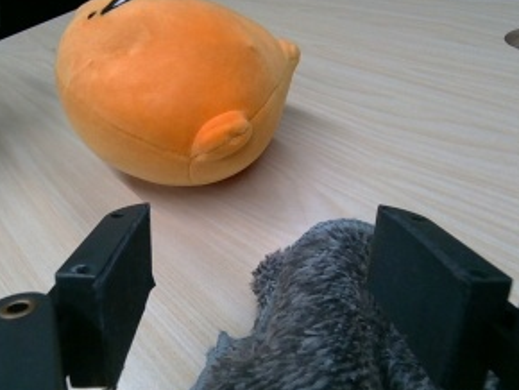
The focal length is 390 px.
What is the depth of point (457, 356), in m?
0.070
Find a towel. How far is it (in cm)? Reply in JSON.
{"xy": [328, 355], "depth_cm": 10.2}
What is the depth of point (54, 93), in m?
0.390
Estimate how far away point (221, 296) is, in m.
0.194
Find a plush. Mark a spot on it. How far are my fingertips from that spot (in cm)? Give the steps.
Where the fingertips would meet: pixel (254, 224), depth: about 11.2 cm
Plush: pixel (170, 86), depth: about 19.4 cm
Forward = object depth - fingertip depth = 19.4 - 11.2 = 8.2 cm
Right of the fingertips: about -3.5 cm
Down from the fingertips: about -6.4 cm
Distance = sqrt(forward^2 + right^2 + down^2) = sqrt(8.2^2 + (-3.5)^2 + (-6.4)^2) = 11.0 cm
